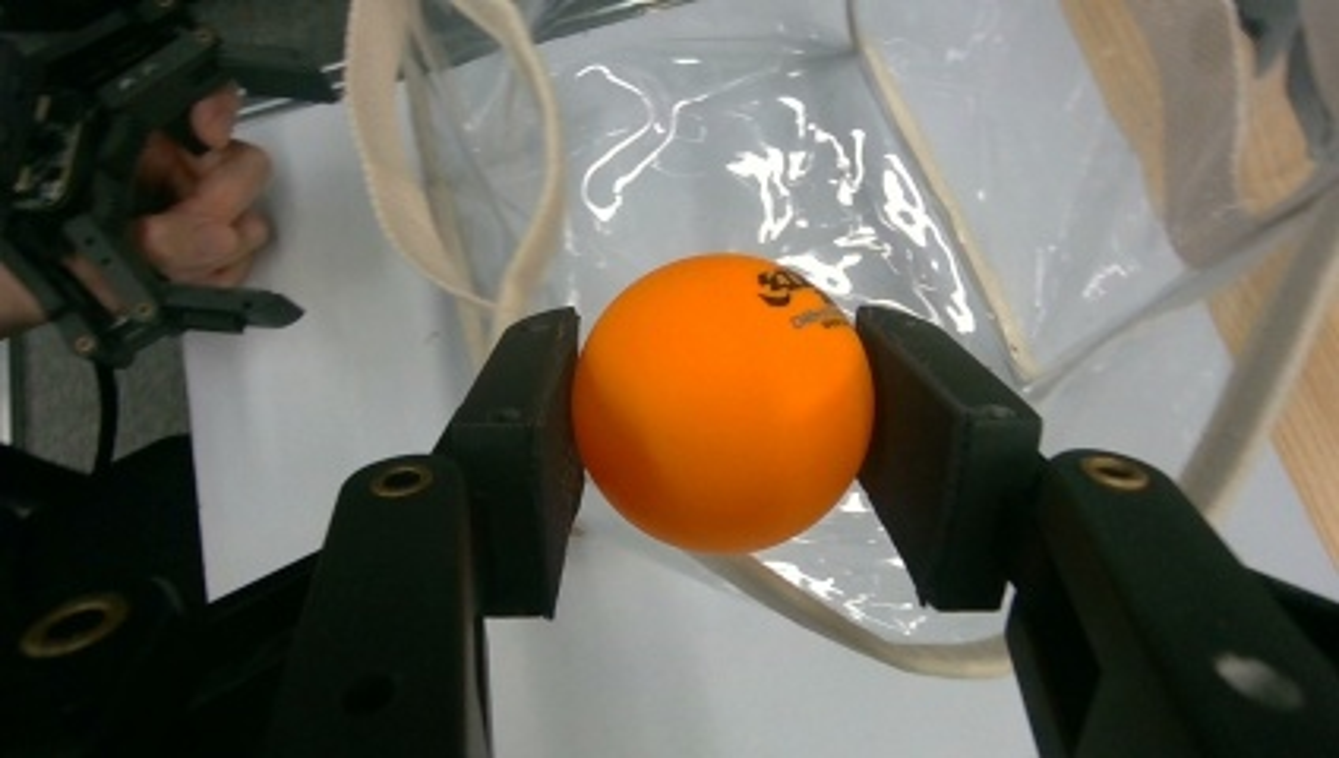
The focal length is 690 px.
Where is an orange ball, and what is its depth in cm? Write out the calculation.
Position in the image: (721, 390)
Endpoints: (617, 298), (827, 508)
Span in pixels = sqrt((827 - 617)^2 + (508 - 298)^2) = 297 px
Physical span: about 4.2 cm
Depth = focal length * physical span / span in pixels = 690 * 4.2 / 297 = 9.8 cm
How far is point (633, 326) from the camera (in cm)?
9.7
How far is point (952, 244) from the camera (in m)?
0.33
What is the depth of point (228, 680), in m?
0.07
